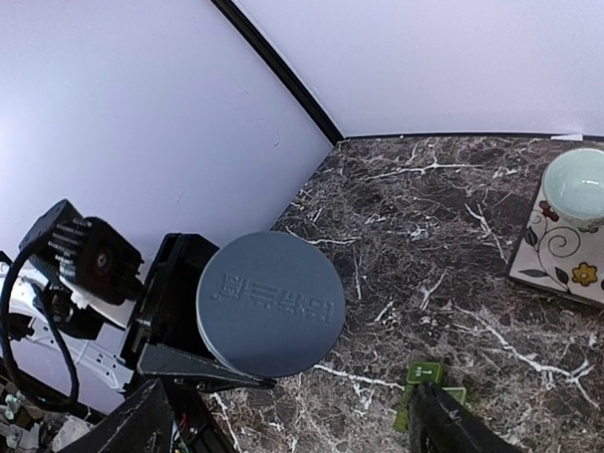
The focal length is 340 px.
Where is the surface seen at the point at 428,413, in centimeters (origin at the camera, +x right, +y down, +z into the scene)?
(3.7, 5.4, 8.4)

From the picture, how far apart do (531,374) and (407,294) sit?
0.717 feet

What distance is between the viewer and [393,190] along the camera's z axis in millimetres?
646

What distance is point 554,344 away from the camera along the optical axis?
29.5 centimetres

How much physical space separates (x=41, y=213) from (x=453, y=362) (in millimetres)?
783

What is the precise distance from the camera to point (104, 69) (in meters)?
0.604

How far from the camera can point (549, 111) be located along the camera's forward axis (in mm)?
457

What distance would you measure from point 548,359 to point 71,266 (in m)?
0.431

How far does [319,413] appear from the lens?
1.405 ft

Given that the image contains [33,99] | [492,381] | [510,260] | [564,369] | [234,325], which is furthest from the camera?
[33,99]

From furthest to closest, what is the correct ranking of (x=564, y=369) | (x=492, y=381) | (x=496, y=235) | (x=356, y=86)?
(x=356, y=86) → (x=496, y=235) → (x=492, y=381) → (x=564, y=369)

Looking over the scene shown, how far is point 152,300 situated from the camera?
0.649ft

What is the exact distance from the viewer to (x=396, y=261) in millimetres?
530

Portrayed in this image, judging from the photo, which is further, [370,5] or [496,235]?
[370,5]

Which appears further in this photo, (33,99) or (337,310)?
(33,99)

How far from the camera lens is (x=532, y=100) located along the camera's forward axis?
1.529 feet

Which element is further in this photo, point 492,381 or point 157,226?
point 157,226

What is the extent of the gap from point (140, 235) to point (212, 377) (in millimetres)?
625

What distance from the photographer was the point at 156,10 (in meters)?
0.642

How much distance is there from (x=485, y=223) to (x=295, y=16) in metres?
0.575

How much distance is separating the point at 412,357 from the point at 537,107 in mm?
463

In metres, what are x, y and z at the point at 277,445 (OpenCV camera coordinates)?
(-0.033, 0.319, 0.428)

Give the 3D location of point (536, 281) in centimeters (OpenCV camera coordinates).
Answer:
(28.2, 6.5, 34.1)
